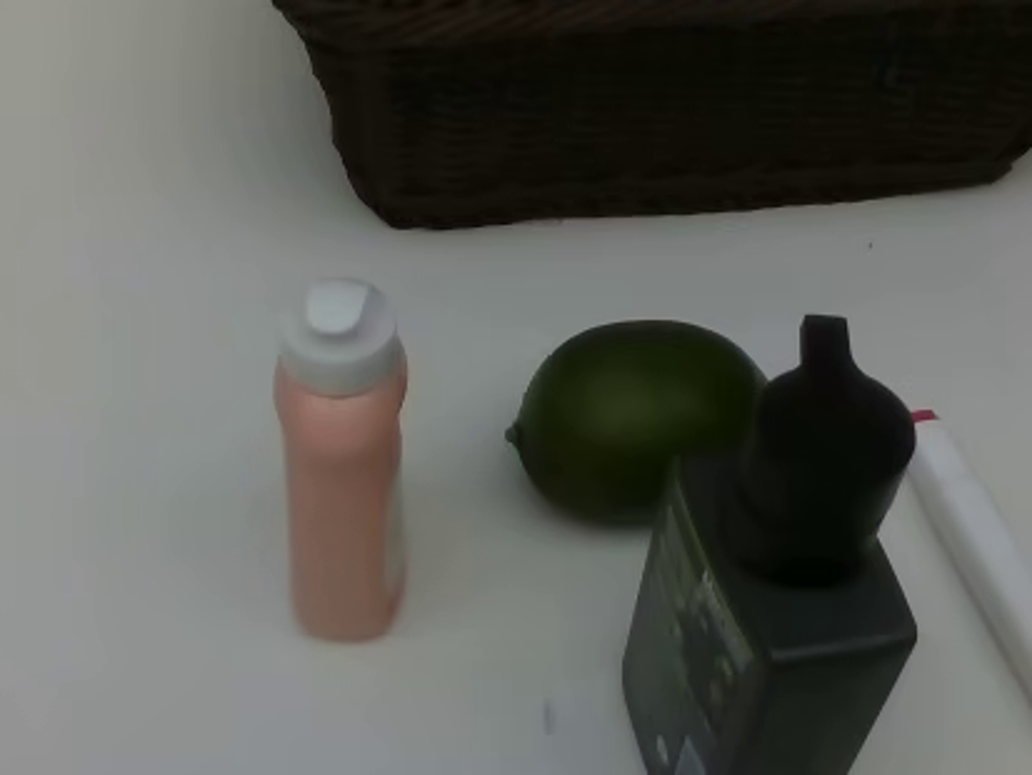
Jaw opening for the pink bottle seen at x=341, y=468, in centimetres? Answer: 2.9 cm
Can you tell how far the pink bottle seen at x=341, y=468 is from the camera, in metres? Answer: 0.373 m
